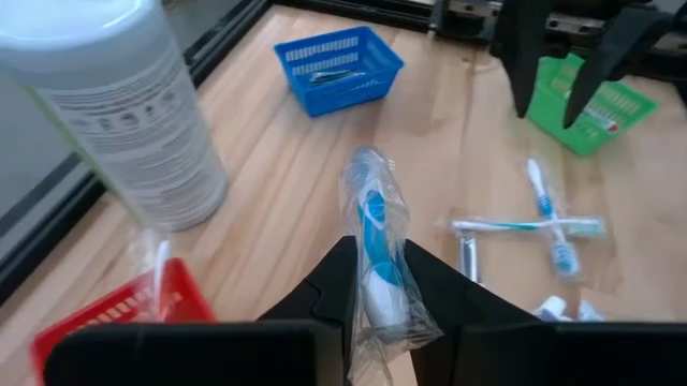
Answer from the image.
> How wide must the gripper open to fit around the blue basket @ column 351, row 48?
0.156 metres
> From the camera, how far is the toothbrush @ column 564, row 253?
0.363 metres
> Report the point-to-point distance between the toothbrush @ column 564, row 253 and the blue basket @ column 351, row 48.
0.405 metres
